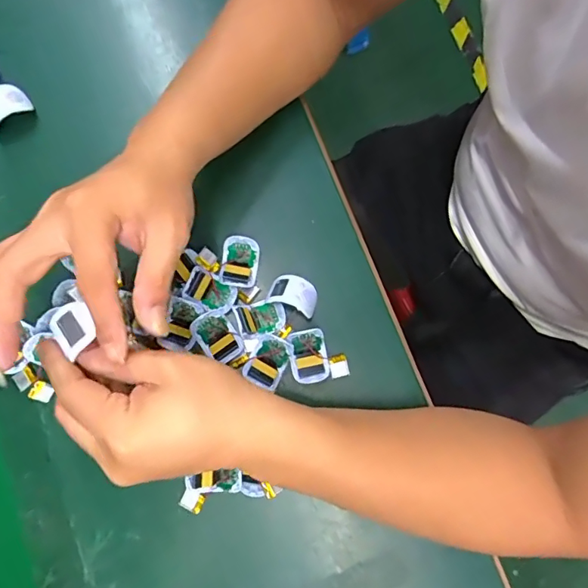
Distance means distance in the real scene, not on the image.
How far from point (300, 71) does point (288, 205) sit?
109 mm

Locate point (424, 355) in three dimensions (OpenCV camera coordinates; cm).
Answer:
(15.5, 7.3, 57.9)

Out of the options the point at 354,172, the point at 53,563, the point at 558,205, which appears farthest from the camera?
the point at 354,172

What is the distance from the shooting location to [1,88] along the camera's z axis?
0.423m

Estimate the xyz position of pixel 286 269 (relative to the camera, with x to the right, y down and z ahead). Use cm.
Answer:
(-0.6, -2.2, 42.5)

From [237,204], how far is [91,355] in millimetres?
190

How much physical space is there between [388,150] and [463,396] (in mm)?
299

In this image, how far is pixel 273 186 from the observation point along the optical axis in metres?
0.429

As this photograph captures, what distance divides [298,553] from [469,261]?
32.4 cm

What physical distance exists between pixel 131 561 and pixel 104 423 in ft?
0.576

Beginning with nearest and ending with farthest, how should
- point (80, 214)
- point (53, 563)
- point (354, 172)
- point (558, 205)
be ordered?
1. point (80, 214)
2. point (558, 205)
3. point (53, 563)
4. point (354, 172)

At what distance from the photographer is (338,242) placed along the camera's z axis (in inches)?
16.81

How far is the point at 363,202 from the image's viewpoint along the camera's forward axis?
1.821 feet

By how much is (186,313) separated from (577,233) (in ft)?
0.946

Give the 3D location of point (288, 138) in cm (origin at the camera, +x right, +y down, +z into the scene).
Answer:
(-0.5, -13.8, 43.0)

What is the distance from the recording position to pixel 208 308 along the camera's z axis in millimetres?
396

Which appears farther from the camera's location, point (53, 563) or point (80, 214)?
point (53, 563)

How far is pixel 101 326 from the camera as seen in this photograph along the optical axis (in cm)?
28.0

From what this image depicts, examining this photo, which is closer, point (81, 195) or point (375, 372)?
point (81, 195)

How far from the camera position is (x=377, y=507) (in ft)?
1.024

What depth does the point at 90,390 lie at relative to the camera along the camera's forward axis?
27.5 centimetres

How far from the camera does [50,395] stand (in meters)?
0.389

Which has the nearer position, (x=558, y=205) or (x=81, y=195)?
(x=81, y=195)
